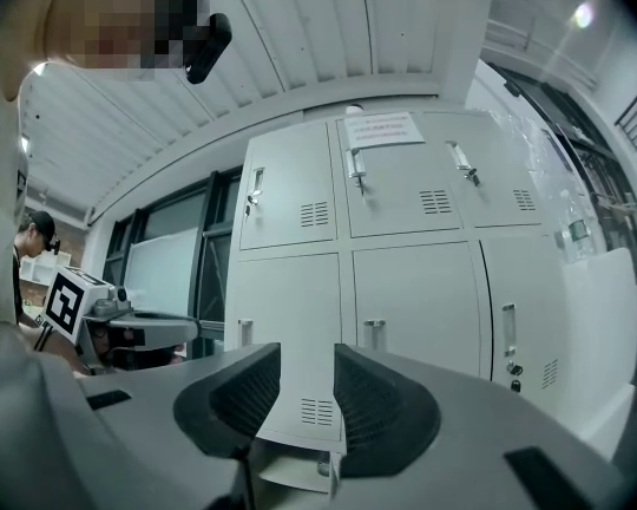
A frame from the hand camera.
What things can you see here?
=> I can see pale metal lockers, a paper sign, a clear plastic bottle, dark-framed windows, gripper jaws, a black-and-white marker and a person in a dark cap.
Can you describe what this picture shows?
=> It is a wide-angle view over a gripper's dark jaws toward a bank of pale metal lockers in a white room, with people and a device bearing a black-and-white marker on the left.
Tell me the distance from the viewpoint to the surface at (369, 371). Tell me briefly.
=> 7.6 cm.
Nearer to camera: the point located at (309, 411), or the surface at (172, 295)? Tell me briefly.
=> I'd say the point located at (309, 411).
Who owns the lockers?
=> I can't tell from the photo who owns the lockers.
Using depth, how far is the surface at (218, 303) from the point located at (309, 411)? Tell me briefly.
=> Roughly 141.5 cm.
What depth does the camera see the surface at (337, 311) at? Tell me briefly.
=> Roughly 35.8 cm.
